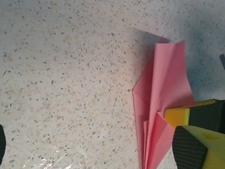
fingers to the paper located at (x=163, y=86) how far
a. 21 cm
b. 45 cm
a

